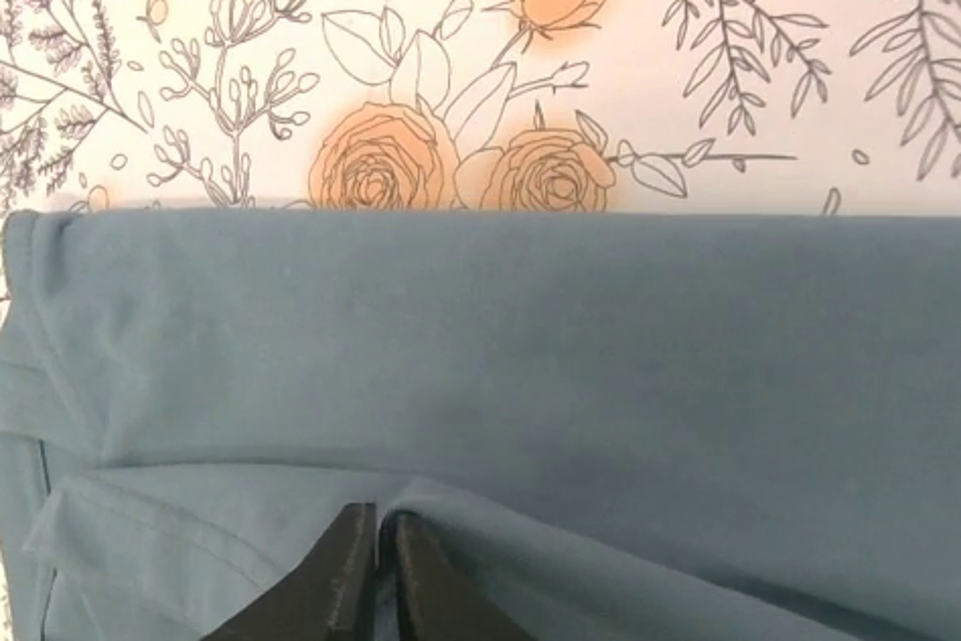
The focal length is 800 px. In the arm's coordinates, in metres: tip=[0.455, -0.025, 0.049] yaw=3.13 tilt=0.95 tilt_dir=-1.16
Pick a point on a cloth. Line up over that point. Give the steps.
Cloth: pixel (716, 439)
Spot straight below the gripper: (443, 510)
Offset right in the image ~ 0.055 m
Offset up in the image ~ 0.018 m
Image right, in the arm's axes = (cos(yaw), sin(yaw)) = (cos(3.13), sin(3.13)) = (-1.000, 0.012)
Image up, in the arm's axes = (-sin(yaw), cos(yaw)) = (-0.012, -1.000)
Move = offset right * image right + offset up * image up = 0.055 * (-1.000, 0.012) + 0.018 * (-0.012, -1.000) = (-0.055, -0.017) m
Target = tip + move = (0.455, -0.025) + (-0.055, -0.017) = (0.400, -0.042) m
Distance to move = sqrt((-0.055)**2 + (-0.017)**2) = 0.058 m
Lined up to begin with (within 0.02 m)? 0.058 >= 0.02, so no
